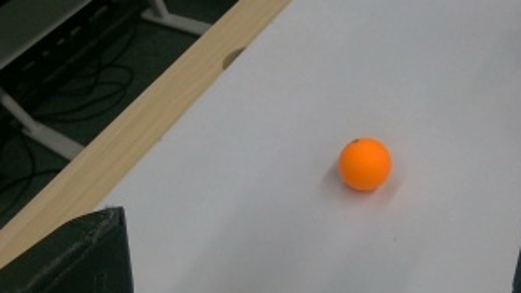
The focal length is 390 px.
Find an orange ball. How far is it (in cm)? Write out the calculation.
Location: (362, 160)
Edges: (346, 183), (384, 145)
Apparent span = √((384 - 346)² + (183 - 145)²) = 54 px
Real span ≈ 4.1 cm
Distance from the camera = focal length · real span / apparent span = 390 · 4.1 / 54 = 29.6 cm
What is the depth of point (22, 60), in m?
1.702
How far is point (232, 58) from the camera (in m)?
0.475
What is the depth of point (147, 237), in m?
0.332
